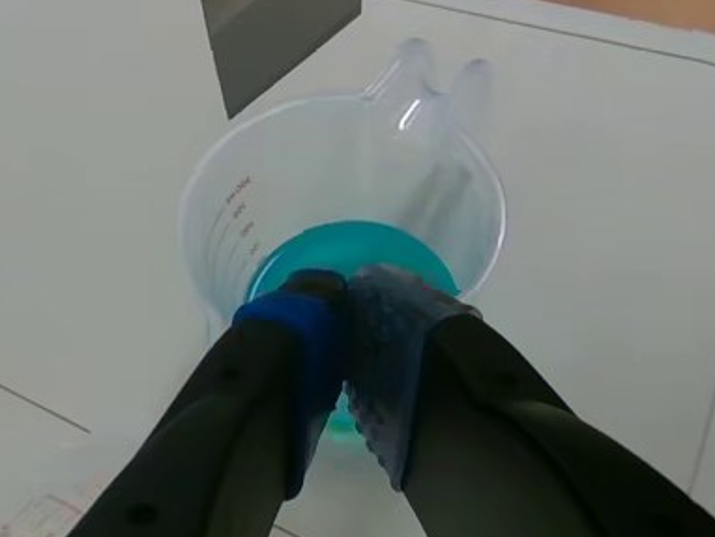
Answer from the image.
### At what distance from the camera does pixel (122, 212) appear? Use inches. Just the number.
12.8

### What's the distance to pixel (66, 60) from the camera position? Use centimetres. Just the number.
37.8

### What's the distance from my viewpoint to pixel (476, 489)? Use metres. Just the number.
0.091

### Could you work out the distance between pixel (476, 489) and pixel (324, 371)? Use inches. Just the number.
1.3

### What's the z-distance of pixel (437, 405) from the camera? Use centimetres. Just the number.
10.0

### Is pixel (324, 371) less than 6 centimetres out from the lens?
No

